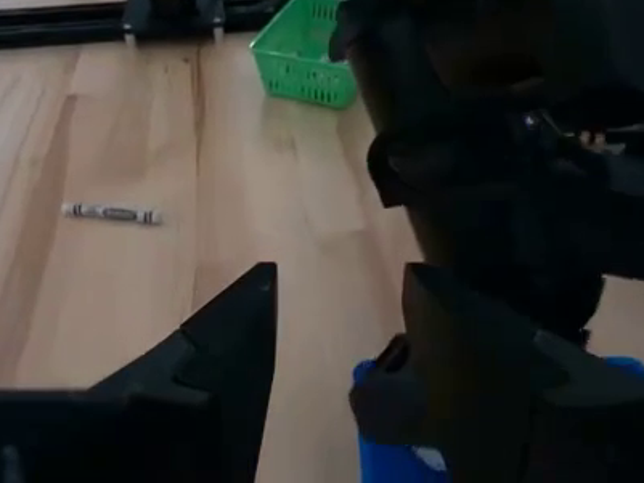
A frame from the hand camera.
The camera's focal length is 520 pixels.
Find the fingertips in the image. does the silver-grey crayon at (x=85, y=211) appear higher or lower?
higher
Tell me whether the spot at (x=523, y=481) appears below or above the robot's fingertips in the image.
below
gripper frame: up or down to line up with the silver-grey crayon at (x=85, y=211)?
down
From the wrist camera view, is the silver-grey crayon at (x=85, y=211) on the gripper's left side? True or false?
true
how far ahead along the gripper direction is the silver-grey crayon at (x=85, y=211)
about 30.0 centimetres
